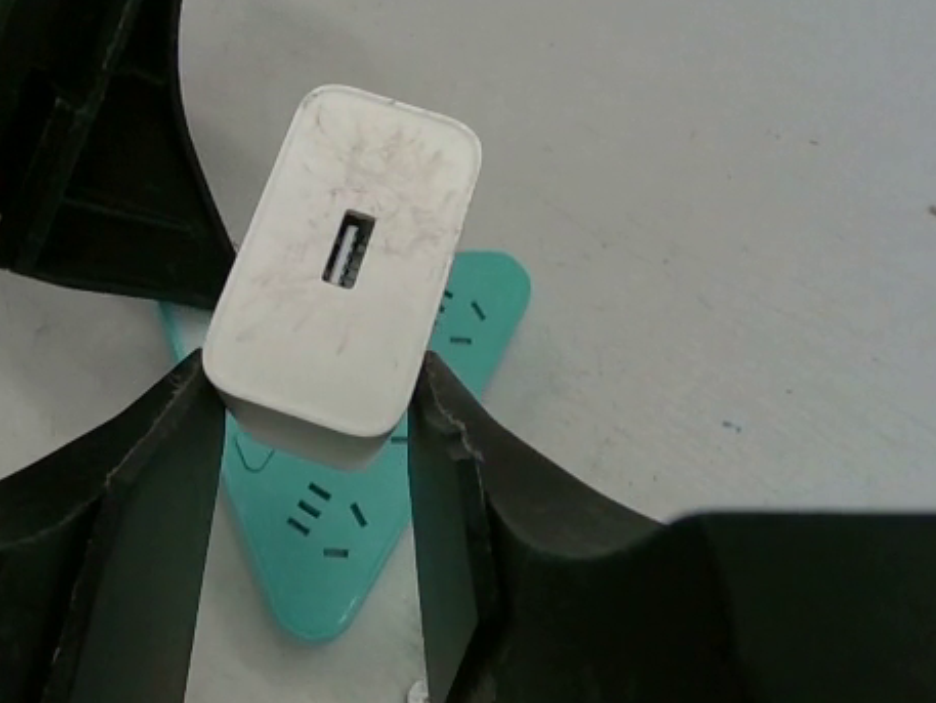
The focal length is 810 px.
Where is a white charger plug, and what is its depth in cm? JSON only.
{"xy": [316, 345], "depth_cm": 11.7}
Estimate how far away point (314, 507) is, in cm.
25.7
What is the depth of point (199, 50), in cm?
40.6
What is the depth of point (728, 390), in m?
0.301
